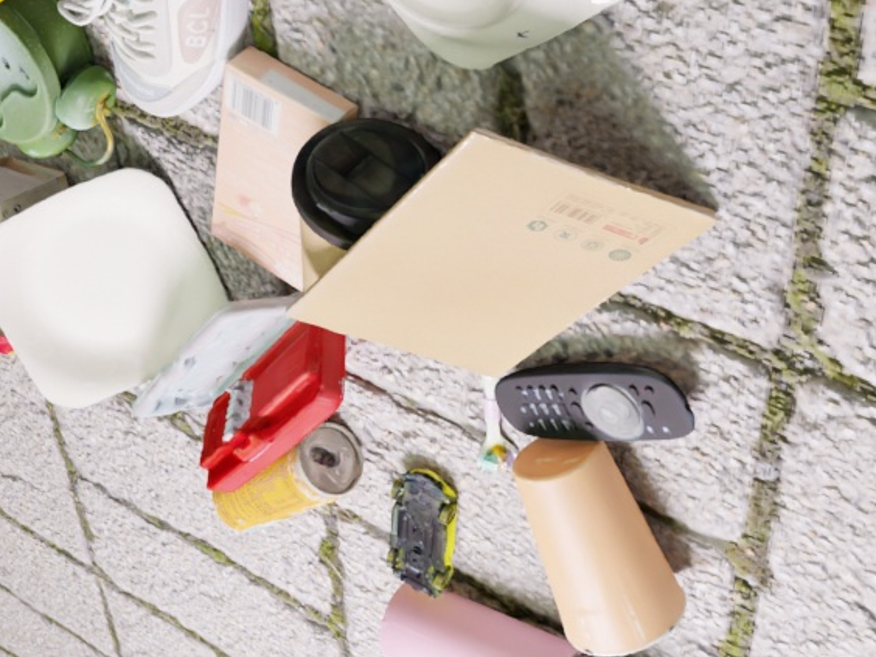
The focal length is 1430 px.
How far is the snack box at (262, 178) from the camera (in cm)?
91.4
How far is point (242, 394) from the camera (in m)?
0.973
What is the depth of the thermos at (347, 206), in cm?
85.0
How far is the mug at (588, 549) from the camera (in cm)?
87.8
